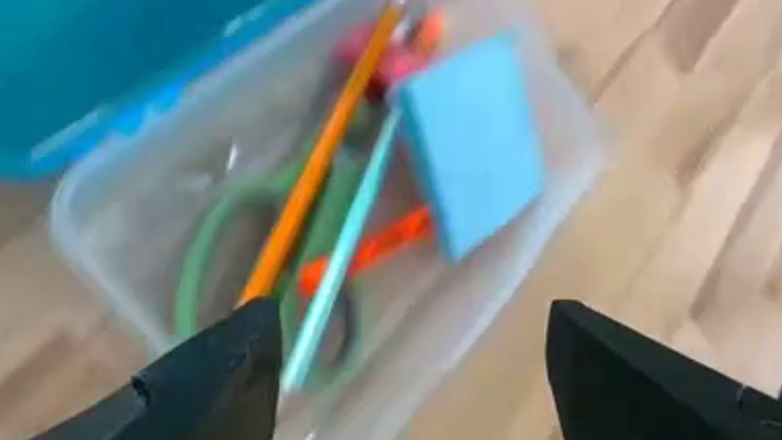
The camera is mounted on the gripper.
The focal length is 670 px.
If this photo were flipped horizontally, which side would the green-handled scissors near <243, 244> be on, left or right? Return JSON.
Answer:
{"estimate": "right"}
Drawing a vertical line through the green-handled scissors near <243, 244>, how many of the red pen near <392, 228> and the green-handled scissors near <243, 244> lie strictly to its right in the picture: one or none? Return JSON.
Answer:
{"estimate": "one"}
